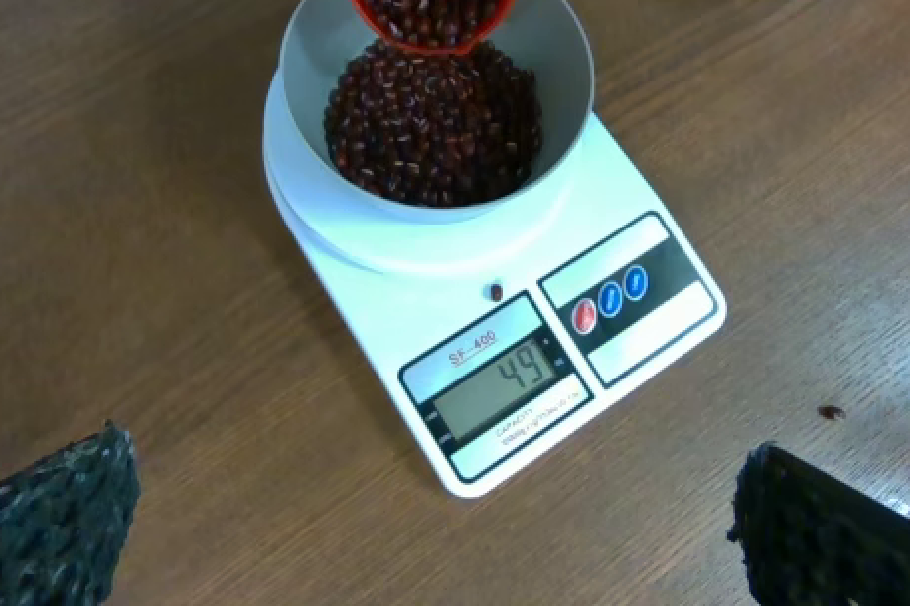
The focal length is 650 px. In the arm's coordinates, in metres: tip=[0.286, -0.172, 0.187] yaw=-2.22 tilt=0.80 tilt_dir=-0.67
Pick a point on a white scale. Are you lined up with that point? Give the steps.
White scale: at (501, 370)
Going straight down, the gripper lands at: (430, 479)
Offset right in the image ≈ 0.030 m
Offset up in the image ≈ 0.045 m
Image right, in the arm's axes = (cos(yaw), sin(yaw)) = (cos(-2.22), sin(-2.22)) = (-0.605, -0.797)
Image up, in the arm's axes = (-sin(yaw), cos(yaw)) = (0.797, -0.605)
Move = offset right × image right + offset up × image up = 0.030 × (-0.605, -0.797) + 0.045 × (0.797, -0.605) = (0.018, -0.051) m
Goal = tip + move = (0.286, -0.172) + (0.018, -0.051) = (0.304, -0.223) m
Distance to move = √(0.018² + (-0.051)²) = 0.054 m
Lined up (within 0.02 m)? 0.054 ≥ 0.02, so no
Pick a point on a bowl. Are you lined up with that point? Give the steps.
Bowl: at (541, 38)
Going straight down, the gripper lands at: (430, 479)
Offset right in the image ≈ 0.043 m
Offset up in the image ≈ 0.177 m
Image right, in the arm's axes = (cos(yaw), sin(yaw)) = (cos(-2.22), sin(-2.22)) = (-0.605, -0.797)
Image up, in the arm's axes = (-sin(yaw), cos(yaw)) = (0.797, -0.605)
Move = offset right × image right + offset up × image up = 0.043 × (-0.605, -0.797) + 0.177 × (0.797, -0.605) = (0.115, -0.141) m
Goal = tip + move = (0.286, -0.172) + (0.115, -0.141) = (0.401, -0.313) m
Distance to move = √(0.115² + (-0.141)²) = 0.182 m
Lined up (within 0.02 m)? 0.182 ≥ 0.02, so no
